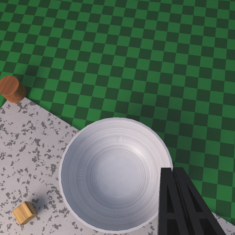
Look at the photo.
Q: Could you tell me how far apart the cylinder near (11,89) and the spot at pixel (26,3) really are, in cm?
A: Roughly 19.9 cm in a straight line.
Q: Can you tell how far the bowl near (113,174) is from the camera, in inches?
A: Depth: 14.8 in.
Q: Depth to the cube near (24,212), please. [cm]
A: I'd say 35.0 cm.
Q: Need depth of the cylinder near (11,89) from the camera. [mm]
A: Approximately 407 mm.
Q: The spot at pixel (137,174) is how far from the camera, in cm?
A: Close to 37.3 cm.
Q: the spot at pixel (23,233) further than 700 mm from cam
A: Nope
